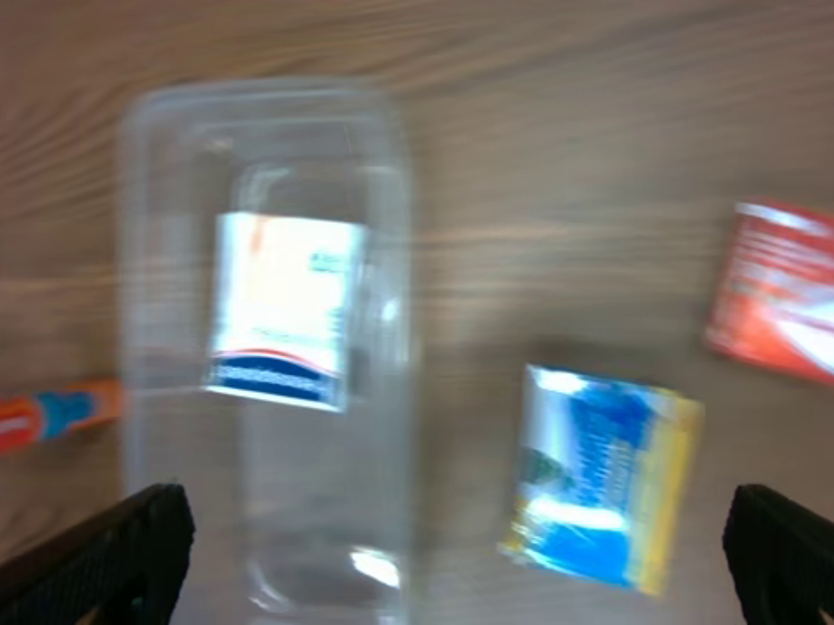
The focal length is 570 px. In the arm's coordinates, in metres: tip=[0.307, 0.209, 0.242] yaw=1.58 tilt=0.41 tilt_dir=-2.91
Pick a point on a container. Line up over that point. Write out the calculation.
Container: pixel (294, 476)
Going straight down, the gripper lands at: (492, 354)
Offset right in the picture: about -0.129 m
Offset up in the picture: about -0.084 m
Picture right, in the arm's axes = (cos(yaw), sin(yaw)) = (cos(1.58), sin(1.58)) = (-0.009, 1.000)
Picture up, in the arm's axes = (-sin(yaw), cos(yaw)) = (-1.000, -0.009)
Move = offset right * picture right + offset up * picture up = -0.129 * (-0.009, 1.000) + (-0.084) * (-1.000, -0.009) = (0.085, -0.128) m
New position = tip + move = (0.307, 0.209) + (0.085, -0.128) = (0.392, 0.081) m
Length of the move = sqrt(0.085^2 + (-0.128)^2) = 0.154 m
Lined up before the move (within 0.02 m)? 0.154 >= 0.02, so no
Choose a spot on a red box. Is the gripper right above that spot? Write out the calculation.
Red box: pixel (808, 292)
Going straight down, the gripper lands at: (492, 354)
Offset right in the picture: about 0.169 m
Offset up in the picture: about 0.040 m
Picture right, in the arm's axes = (cos(yaw), sin(yaw)) = (cos(1.58), sin(1.58)) = (-0.009, 1.000)
Picture up, in the arm's axes = (-sin(yaw), cos(yaw)) = (-1.000, -0.009)
Move = offset right * picture right + offset up * picture up = 0.169 * (-0.009, 1.000) + 0.040 * (-1.000, -0.009) = (-0.042, 0.169) m
New position = tip + move = (0.307, 0.209) + (-0.042, 0.169) = (0.265, 0.378) m
Length of the move = sqrt((-0.042)^2 + 0.169^2) = 0.174 m
Lined up (within 0.02 m)? 0.174 >= 0.02, so no
